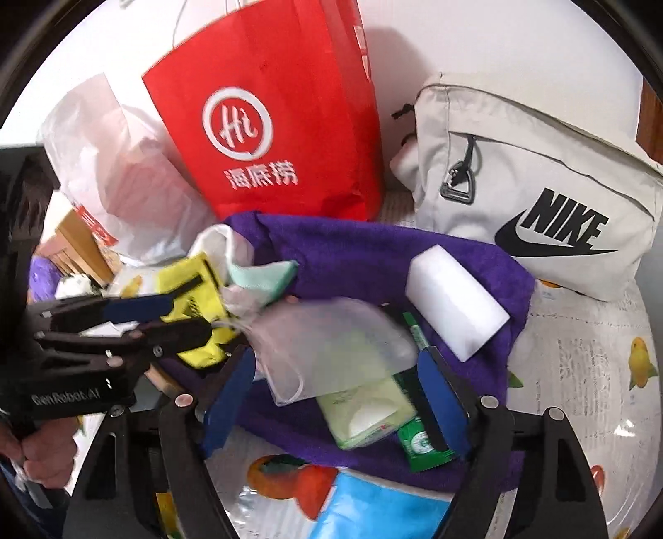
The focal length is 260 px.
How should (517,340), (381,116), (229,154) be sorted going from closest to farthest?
1. (517,340)
2. (229,154)
3. (381,116)

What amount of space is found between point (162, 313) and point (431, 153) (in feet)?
0.904

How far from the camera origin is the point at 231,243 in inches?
9.39

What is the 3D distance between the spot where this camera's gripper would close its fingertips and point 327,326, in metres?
0.067

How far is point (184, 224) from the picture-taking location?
12.48 inches

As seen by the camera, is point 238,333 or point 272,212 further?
point 272,212

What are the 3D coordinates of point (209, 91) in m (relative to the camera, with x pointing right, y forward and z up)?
(-0.123, 0.172, 0.184)

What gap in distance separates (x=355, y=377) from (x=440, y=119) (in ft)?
0.765

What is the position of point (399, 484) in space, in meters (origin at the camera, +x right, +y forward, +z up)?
(0.034, 0.104, -0.111)

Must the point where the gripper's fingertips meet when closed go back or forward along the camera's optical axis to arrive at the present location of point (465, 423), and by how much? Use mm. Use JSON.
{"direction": "back", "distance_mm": 65}

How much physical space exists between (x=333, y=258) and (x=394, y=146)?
0.169 m

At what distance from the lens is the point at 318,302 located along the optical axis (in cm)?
23.3

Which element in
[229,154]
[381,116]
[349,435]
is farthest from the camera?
[381,116]

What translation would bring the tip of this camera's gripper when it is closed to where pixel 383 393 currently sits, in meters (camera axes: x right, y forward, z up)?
(0.029, 0.023, -0.035)

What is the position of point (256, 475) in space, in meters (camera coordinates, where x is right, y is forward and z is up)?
(-0.066, 0.157, -0.158)

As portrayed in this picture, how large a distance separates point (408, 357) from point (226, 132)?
26.6cm

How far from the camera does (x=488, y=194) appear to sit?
0.603ft

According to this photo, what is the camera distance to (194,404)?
0.067m

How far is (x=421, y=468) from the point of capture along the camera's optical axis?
0.127 meters

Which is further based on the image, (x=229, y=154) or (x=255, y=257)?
(x=255, y=257)

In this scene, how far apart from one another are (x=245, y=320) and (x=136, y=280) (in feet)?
0.964

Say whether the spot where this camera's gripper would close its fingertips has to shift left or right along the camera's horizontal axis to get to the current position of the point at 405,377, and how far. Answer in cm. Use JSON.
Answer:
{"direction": "right", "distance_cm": 4.5}

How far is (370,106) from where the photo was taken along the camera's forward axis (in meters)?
0.220

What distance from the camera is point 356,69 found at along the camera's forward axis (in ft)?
0.568

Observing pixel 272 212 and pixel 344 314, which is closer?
pixel 344 314

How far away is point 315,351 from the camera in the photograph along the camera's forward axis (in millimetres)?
182

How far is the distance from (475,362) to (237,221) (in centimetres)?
30.5
